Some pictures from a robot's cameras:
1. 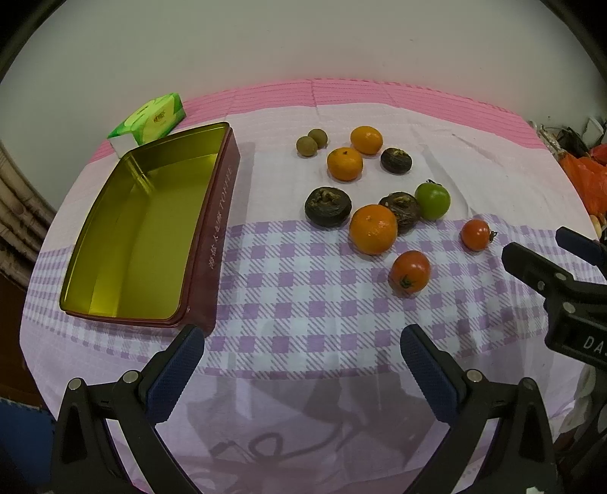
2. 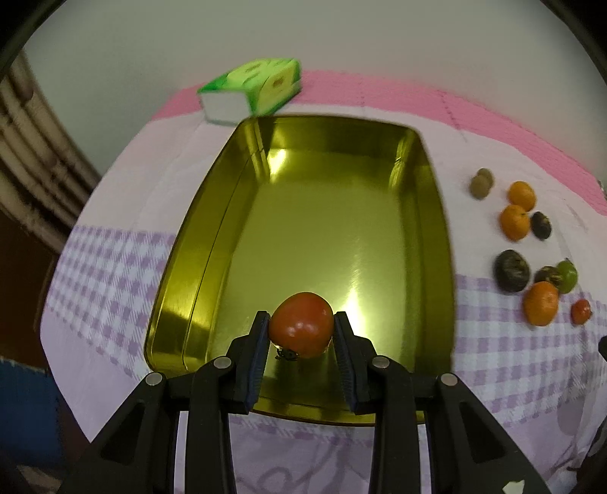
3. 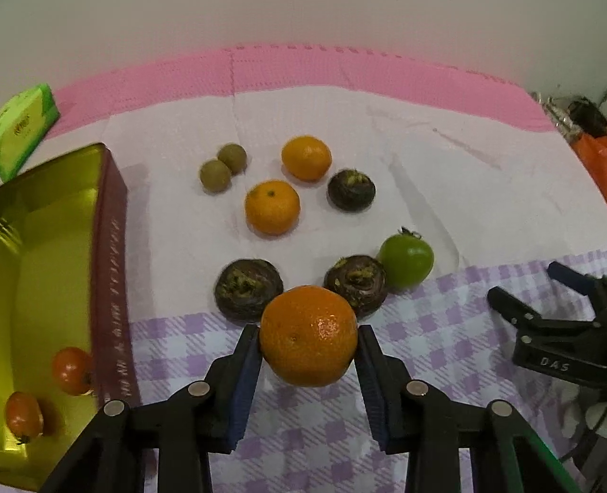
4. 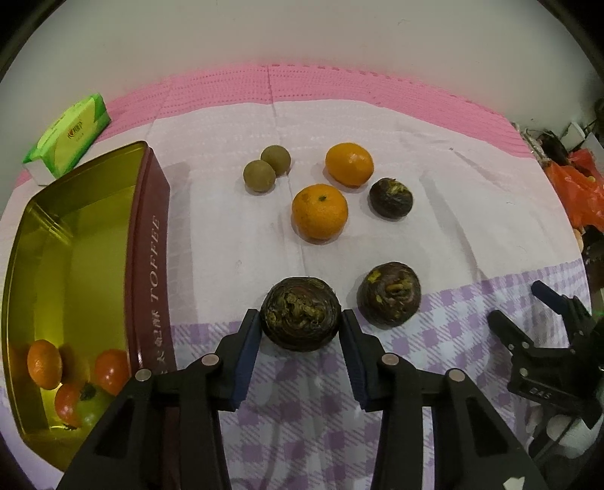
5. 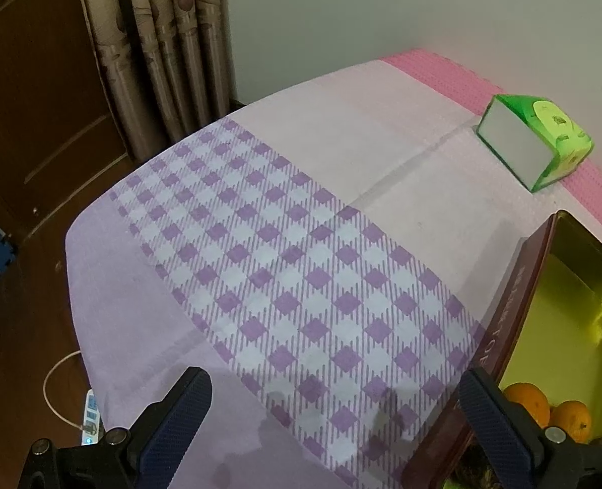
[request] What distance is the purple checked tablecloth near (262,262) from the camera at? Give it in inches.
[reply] Roughly 8.1 inches
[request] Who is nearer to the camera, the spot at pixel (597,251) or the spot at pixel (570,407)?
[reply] The spot at pixel (570,407)
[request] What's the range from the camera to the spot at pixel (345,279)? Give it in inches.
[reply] Roughly 7.8 inches
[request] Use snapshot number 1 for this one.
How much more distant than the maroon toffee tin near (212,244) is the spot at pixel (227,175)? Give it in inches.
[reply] Roughly 1.6 inches
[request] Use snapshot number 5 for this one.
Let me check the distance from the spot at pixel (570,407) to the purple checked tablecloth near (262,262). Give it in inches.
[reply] Roughly 9.3 inches
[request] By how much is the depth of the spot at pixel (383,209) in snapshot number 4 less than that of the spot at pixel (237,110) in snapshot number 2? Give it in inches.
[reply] 3.3 inches
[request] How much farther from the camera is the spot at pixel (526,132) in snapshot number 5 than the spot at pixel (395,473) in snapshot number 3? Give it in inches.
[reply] 4.1 inches
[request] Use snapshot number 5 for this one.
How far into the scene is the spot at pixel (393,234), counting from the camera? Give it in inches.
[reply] Roughly 8.6 inches
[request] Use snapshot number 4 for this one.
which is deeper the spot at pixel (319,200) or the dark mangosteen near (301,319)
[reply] The spot at pixel (319,200)
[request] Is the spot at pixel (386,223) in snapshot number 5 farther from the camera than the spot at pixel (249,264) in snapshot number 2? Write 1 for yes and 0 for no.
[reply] 1
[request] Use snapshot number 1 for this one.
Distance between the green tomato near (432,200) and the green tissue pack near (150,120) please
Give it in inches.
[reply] Roughly 16.9 inches
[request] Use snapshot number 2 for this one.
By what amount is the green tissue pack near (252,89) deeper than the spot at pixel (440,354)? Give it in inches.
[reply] Roughly 4.4 inches
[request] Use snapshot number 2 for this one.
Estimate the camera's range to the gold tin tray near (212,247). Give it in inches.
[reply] Roughly 6.6 inches
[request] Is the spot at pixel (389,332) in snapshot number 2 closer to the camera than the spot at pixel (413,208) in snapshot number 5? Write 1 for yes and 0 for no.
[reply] 1
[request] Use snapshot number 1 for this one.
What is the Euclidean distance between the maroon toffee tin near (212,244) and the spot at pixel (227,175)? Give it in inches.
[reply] Roughly 3.3 inches
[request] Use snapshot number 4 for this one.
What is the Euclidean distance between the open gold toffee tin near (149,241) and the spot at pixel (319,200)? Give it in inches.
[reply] Roughly 4.3 inches
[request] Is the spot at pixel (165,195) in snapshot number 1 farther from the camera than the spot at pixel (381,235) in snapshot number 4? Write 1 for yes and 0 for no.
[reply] 1
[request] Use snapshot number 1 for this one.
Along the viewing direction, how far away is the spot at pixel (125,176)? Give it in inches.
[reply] Roughly 9.5 inches
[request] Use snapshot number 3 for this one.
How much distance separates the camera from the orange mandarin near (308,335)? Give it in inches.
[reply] Roughly 3.9 inches
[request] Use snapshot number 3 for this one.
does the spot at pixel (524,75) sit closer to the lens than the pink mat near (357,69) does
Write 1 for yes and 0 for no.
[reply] 0
